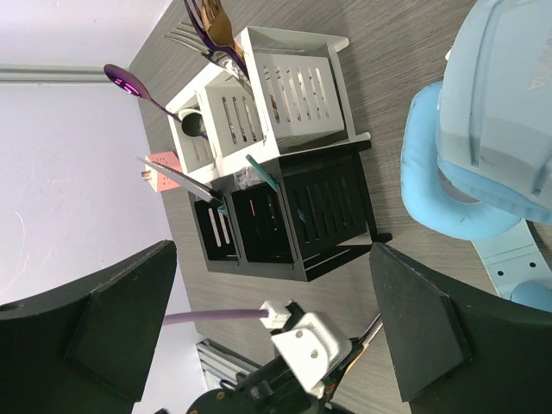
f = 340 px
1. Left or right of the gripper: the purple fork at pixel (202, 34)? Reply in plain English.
The lateral correction needed for the purple fork at pixel (202, 34) is to the left.
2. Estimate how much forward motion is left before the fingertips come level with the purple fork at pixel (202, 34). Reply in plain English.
The approach depth from the fingertips to the purple fork at pixel (202, 34) is about 17.7 centimeters.
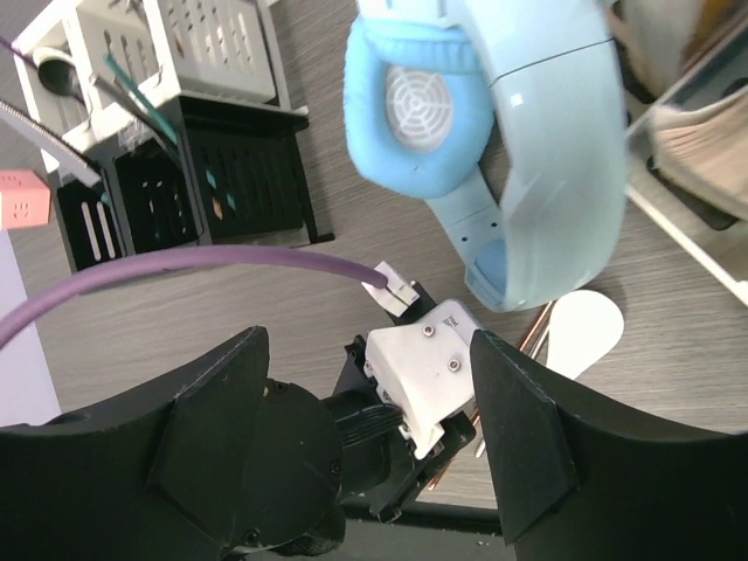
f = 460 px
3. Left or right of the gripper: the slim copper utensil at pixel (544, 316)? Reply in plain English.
The lateral correction needed for the slim copper utensil at pixel (544, 316) is to the right.
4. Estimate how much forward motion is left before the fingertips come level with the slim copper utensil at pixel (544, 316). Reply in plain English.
The approach depth from the fingertips to the slim copper utensil at pixel (544, 316) is about 10.4 centimeters.
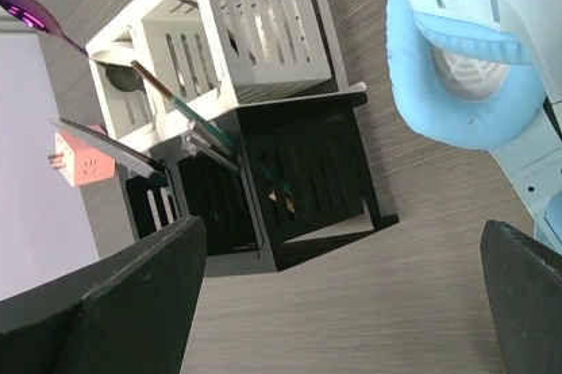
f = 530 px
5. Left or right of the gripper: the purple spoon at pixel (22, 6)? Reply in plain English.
The lateral correction needed for the purple spoon at pixel (22, 6) is to the left.
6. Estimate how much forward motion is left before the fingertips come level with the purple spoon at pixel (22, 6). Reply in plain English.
The approach depth from the fingertips to the purple spoon at pixel (22, 6) is about 28.5 centimeters.
